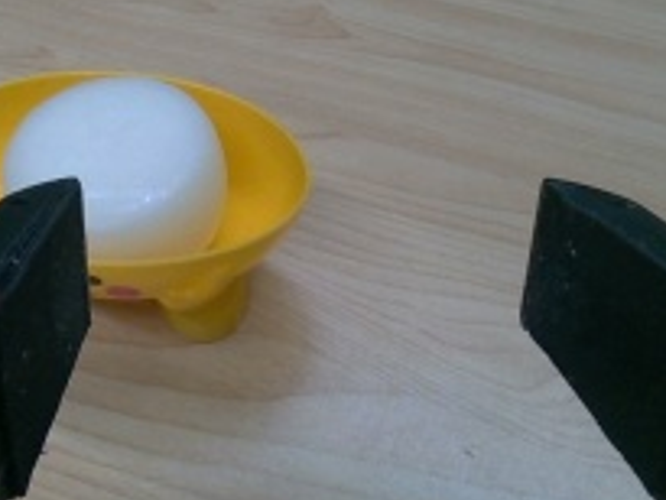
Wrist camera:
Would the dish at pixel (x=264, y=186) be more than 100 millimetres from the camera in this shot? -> Yes.
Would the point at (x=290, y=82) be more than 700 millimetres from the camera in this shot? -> No.
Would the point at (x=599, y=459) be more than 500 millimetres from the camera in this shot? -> No.
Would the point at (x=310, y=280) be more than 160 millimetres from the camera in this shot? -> Yes.
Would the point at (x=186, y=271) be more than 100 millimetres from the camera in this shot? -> Yes.
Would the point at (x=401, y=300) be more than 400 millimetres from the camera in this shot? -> No.
